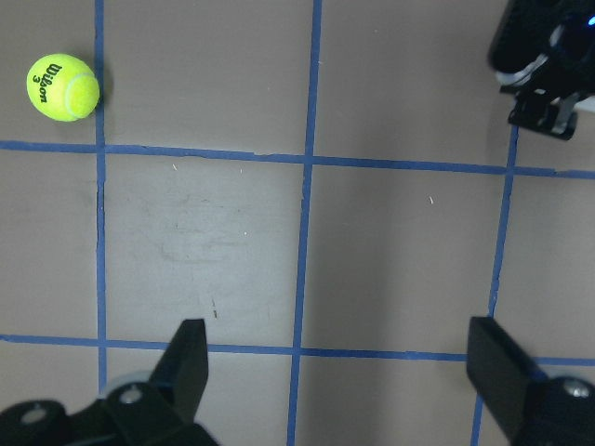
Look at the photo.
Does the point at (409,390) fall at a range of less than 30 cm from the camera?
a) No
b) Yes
a
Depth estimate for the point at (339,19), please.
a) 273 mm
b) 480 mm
b
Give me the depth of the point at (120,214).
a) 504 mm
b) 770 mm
a
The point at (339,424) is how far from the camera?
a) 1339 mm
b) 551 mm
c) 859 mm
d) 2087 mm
b
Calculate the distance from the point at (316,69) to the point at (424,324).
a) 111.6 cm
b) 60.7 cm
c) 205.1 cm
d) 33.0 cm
d
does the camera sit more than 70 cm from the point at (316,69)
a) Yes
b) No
b
